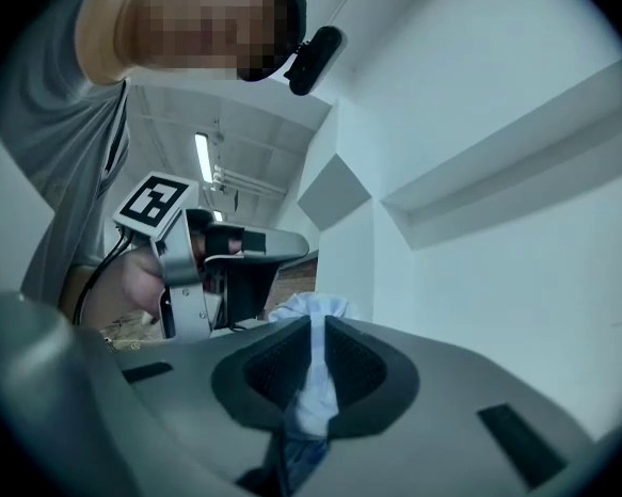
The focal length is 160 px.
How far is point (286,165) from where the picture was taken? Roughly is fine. approx. 2.4 m
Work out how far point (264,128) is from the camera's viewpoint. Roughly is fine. approx. 1.8 m
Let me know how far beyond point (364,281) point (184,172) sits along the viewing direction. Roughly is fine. approx. 2.4 m
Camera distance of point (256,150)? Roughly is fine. approx. 2.2 m
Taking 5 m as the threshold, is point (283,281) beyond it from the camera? no
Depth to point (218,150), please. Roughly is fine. approx. 2.2 m
